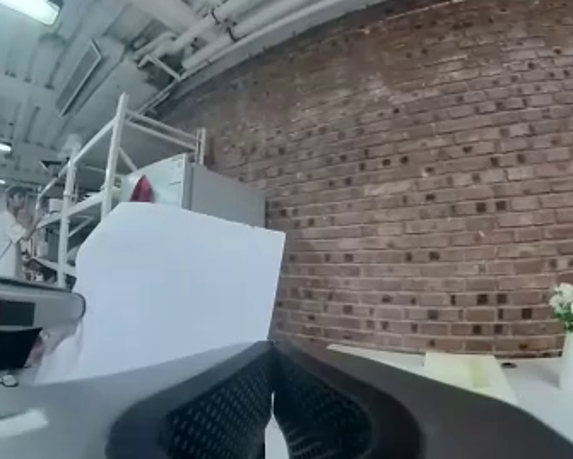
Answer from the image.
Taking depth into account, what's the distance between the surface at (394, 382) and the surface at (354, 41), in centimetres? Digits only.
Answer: 163.3
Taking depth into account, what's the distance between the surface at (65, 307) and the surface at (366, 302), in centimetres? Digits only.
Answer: 109.3
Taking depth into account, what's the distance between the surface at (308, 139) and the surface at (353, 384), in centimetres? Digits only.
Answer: 136.2
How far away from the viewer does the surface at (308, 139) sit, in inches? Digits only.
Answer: 52.3
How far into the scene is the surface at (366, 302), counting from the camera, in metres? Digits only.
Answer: 1.092
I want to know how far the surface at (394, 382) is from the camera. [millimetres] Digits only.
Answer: 74
